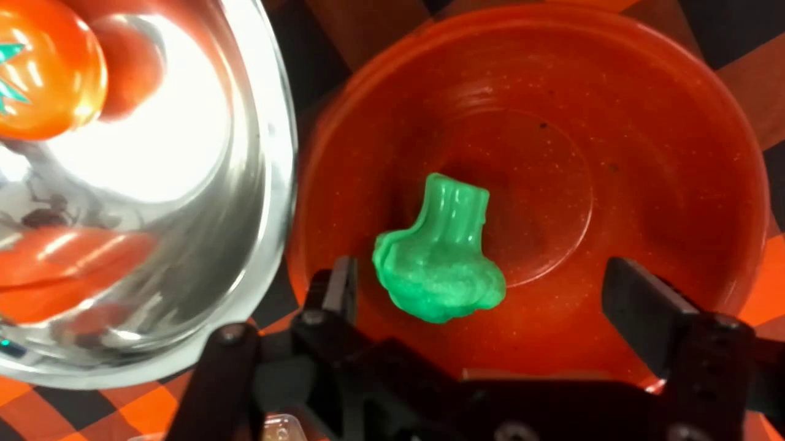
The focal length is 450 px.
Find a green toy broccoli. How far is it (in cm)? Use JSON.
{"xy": [441, 263], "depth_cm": 17.5}
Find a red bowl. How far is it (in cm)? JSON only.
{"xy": [668, 123], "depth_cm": 15.2}
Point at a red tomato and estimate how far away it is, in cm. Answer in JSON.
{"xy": [49, 74], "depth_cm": 17.2}
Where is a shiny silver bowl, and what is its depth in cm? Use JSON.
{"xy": [270, 152], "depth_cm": 13.3}
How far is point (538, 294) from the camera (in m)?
0.22
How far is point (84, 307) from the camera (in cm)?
19.8
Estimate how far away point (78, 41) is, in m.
0.18
